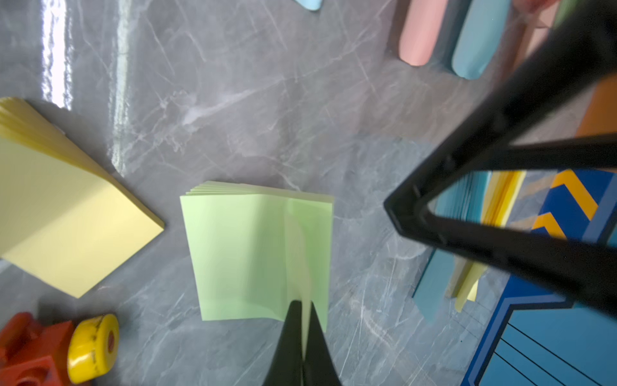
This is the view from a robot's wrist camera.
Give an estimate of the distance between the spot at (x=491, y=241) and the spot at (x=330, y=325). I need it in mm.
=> Measured point to point, the spot at (x=491, y=241) and the spot at (x=330, y=325) are 207 mm apart.
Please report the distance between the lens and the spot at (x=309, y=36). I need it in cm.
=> Looking through the camera, the spot at (x=309, y=36) is about 13.6 cm away.
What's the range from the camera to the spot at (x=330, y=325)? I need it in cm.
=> Seen from the camera, the spot at (x=330, y=325) lies at a depth of 22.5 cm.
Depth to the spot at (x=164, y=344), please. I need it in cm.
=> Looking through the camera, the spot at (x=164, y=344) is about 15.1 cm away.
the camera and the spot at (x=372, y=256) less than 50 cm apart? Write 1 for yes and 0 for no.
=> 1
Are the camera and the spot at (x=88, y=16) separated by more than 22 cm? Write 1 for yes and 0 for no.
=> 0
